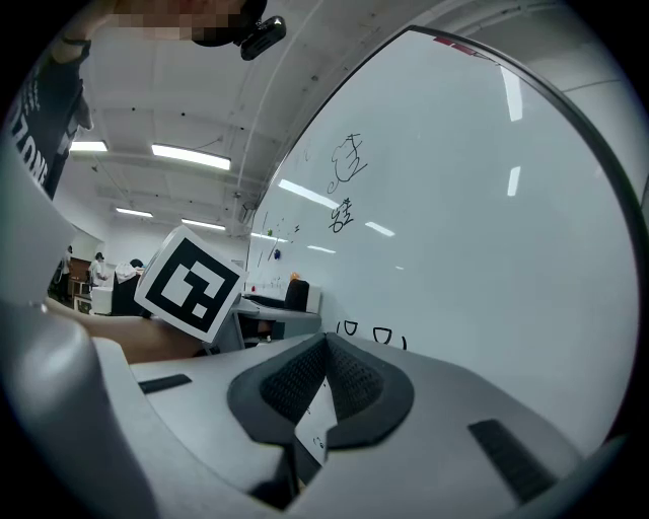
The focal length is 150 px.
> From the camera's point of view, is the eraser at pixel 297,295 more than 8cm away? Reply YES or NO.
YES
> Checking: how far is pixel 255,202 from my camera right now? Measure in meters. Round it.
3.15m
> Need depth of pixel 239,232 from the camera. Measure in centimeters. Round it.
456cm
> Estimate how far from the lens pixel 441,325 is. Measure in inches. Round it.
4in
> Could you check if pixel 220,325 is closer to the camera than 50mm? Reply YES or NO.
NO
